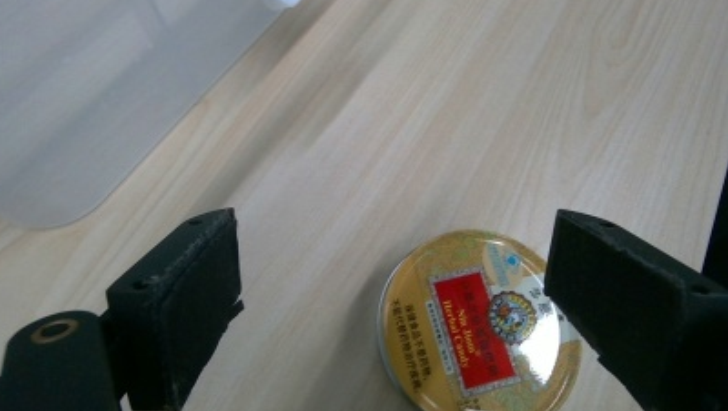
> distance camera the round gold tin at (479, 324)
5.4 inches
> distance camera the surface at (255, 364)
6.0 inches
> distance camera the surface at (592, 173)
7.5 inches
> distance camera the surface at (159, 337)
2.5 inches
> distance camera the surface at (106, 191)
6.8 inches
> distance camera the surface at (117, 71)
7.7 inches
